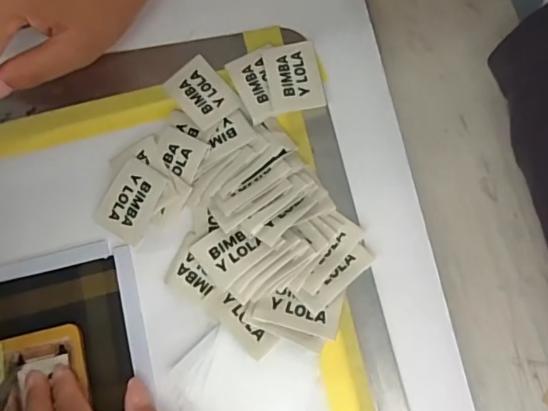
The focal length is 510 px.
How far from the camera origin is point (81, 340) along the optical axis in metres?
0.305

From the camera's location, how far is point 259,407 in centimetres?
28.4

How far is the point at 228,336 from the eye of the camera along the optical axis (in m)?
0.293

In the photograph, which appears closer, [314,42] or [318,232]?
[318,232]

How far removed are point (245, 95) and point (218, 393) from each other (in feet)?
0.594

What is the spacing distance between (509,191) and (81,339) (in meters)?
0.280

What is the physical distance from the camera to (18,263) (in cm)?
32.2

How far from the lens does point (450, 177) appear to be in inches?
12.90

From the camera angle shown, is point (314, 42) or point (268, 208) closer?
point (268, 208)

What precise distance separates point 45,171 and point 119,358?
0.429ft

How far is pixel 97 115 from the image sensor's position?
33.7 cm

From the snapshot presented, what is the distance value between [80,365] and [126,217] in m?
0.092

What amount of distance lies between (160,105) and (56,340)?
0.159 meters

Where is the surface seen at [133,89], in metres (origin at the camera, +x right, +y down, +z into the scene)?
(-0.094, -0.077, 0.340)

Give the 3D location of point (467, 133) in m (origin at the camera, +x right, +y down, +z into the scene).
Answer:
(0.127, -0.047, 0.334)

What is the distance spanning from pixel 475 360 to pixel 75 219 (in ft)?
0.859

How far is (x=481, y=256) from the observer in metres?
0.314

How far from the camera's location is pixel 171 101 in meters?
0.332

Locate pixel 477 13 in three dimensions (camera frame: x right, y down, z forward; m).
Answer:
(0.140, -0.132, 0.350)

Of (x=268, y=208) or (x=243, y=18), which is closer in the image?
(x=268, y=208)

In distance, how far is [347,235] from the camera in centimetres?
30.0
